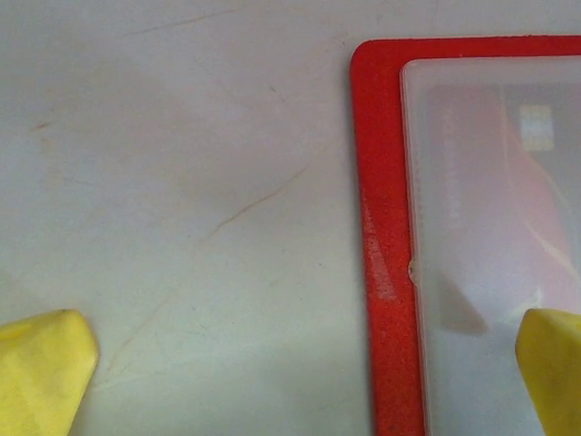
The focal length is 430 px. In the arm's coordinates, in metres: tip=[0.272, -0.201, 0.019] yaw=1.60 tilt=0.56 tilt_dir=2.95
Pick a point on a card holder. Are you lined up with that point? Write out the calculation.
Card holder: pixel (380, 239)
Spot straight below the gripper: (296, 327)
Gap right in the picture ≈ 0.020 m
Gap up in the picture ≈ 0.019 m
Picture right, in the arm's axes = (cos(yaw), sin(yaw)) = (cos(1.60), sin(1.60)) = (-0.029, 1.000)
Picture up, in the arm's axes = (-sin(yaw), cos(yaw)) = (-1.000, -0.029)
Move = gap right × picture right + gap up × picture up = 0.020 × (-0.029, 1.000) + 0.019 × (-1.000, -0.029) = (-0.020, 0.019) m
Target = tip + move = (0.272, -0.201) + (-0.020, 0.019) = (0.252, -0.182) m
Length of the move = √((-0.020)² + 0.019²) = 0.028 m
Lined up (within 0.02 m)? 0.028 ≥ 0.02, so no
